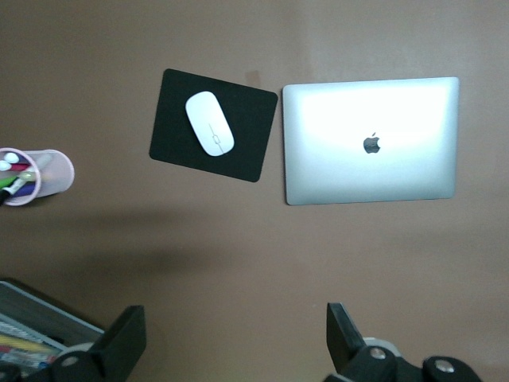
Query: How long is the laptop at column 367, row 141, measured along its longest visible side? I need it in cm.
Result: Maybe 30.2 cm.
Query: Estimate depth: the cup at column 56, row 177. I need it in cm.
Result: Around 52.4 cm.
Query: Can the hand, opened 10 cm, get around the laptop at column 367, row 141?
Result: no
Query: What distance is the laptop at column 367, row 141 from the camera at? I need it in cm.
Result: The depth is 53.9 cm.
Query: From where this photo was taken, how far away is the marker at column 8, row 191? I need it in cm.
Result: I'd estimate 46.6 cm.
